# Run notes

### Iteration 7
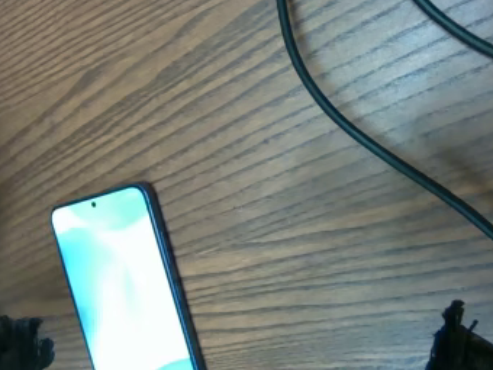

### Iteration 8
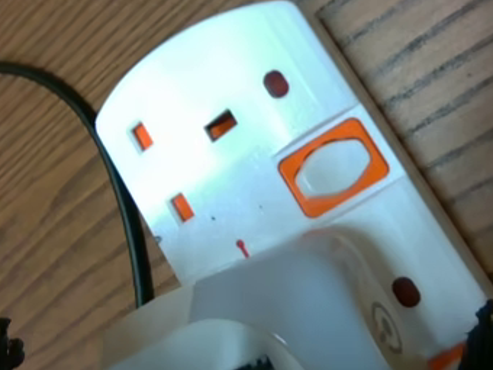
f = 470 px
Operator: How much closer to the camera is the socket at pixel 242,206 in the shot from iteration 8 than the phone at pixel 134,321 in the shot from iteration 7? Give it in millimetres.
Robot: 157 millimetres
